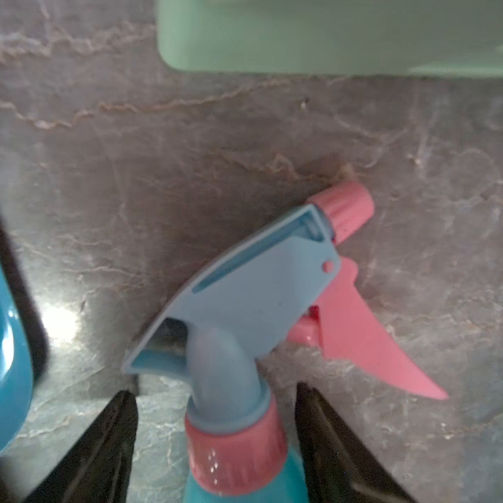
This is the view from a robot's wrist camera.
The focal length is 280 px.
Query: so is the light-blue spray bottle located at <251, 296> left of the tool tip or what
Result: No.
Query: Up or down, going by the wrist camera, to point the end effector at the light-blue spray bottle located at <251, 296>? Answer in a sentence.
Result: The answer is up.
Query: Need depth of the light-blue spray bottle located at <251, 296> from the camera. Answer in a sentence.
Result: That's 81 millimetres.
